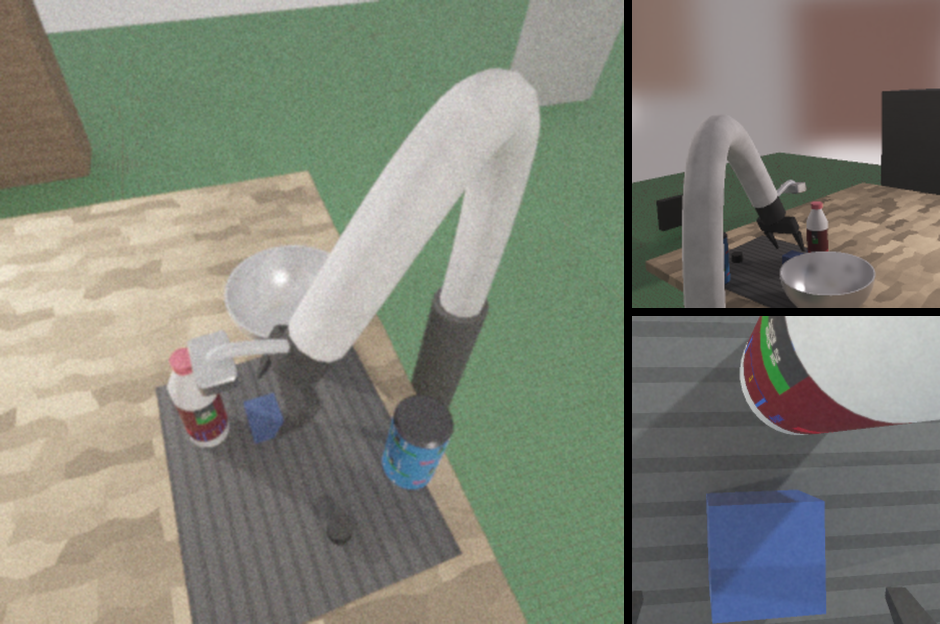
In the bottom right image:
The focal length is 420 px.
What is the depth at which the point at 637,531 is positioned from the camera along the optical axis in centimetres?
18.2

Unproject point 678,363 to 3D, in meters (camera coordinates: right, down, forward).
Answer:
(-0.047, -0.047, 0.182)

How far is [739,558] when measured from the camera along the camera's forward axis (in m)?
0.15

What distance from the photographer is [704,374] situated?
0.606ft

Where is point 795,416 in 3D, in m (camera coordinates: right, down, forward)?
(0.003, -0.017, 0.138)

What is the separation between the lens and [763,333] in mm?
120

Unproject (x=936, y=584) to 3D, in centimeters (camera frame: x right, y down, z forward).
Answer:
(7.4, 5.7, 21.4)

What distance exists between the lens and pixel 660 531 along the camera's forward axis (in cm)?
18.4

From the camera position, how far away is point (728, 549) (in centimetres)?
14.9

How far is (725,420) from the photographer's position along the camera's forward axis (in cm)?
18.8

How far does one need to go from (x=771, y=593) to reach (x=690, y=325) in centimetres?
11.8

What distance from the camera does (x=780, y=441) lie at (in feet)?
0.64

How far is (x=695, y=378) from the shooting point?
0.604 feet
